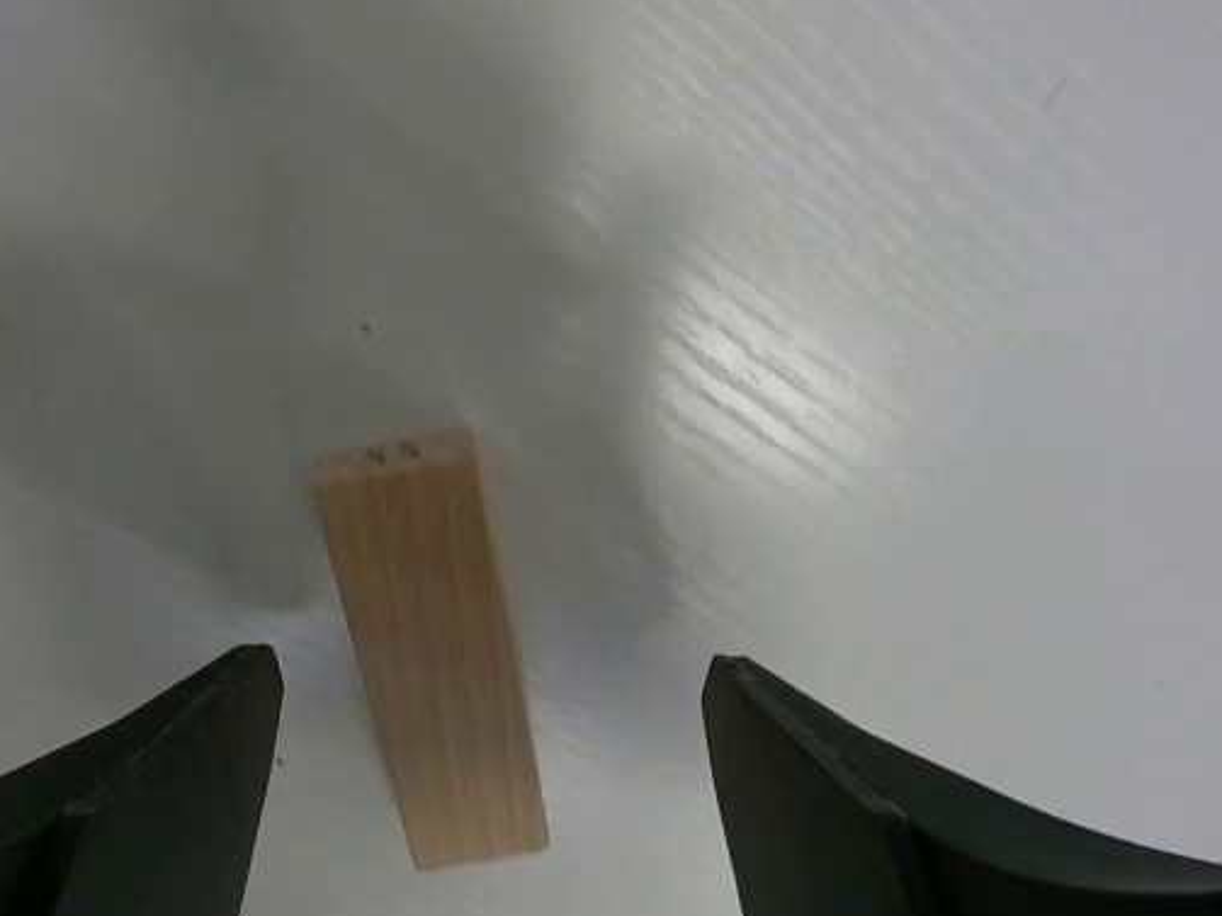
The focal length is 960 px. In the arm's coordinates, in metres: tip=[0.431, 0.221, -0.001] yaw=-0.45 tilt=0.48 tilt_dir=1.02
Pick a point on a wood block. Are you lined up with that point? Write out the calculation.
Wood block: pixel (404, 513)
Where the gripper would land: (481, 660)
Gap right in the picture ≈ -0.011 m
Gap up in the picture ≈ 0.026 m
Picture right, in the arm's axes = (cos(yaw), sin(yaw)) = (cos(-0.45), sin(-0.45)) = (0.900, -0.435)
Picture up, in the arm's axes = (-sin(yaw), cos(yaw)) = (0.435, 0.900)
Move = gap right × picture right + gap up × picture up = -0.011 × (0.900, -0.435) + 0.026 × (0.435, 0.900) = (0.001, 0.028) m
Target = tip + move = (0.431, 0.221) + (0.001, 0.028) = (0.432, 0.249) m
Distance to move = √(0.001² + 0.028²) = 0.028 m
Lined up (within 0.02 m)? 0.028 ≥ 0.02, so no
